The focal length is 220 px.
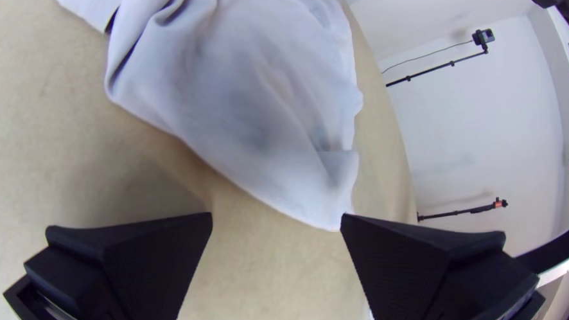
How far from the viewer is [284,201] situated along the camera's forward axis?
141mm

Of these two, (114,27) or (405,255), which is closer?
(405,255)

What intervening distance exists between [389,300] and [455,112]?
1555 millimetres

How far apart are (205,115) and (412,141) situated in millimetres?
1607

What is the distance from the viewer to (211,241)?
0.12m

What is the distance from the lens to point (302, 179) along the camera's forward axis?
14.5 centimetres

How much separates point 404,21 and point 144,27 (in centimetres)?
122.9

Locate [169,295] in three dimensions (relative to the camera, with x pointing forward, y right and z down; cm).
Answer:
(6.1, -4.1, 4.9)

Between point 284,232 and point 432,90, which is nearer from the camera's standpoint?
point 284,232

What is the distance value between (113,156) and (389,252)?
0.13 m

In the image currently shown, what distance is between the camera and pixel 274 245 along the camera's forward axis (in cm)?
14.7

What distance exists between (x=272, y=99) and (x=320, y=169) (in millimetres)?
59

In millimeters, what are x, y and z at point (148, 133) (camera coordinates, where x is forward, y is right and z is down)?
(101, -71, -14)

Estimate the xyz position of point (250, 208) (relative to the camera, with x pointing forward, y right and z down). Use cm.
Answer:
(13.9, -2.2, 3.1)

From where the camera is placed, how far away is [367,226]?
8.3cm

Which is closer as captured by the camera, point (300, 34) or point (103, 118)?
point (103, 118)

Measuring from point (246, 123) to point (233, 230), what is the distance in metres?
0.07

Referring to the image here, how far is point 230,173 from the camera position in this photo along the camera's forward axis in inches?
4.94

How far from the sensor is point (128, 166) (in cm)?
9.0

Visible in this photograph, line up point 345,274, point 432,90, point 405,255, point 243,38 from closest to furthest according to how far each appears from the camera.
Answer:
point 405,255
point 243,38
point 345,274
point 432,90

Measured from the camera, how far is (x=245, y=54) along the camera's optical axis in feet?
0.47

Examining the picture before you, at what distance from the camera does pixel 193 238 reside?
8.4cm

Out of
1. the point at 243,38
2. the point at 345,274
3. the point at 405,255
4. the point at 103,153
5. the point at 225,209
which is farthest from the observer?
the point at 345,274
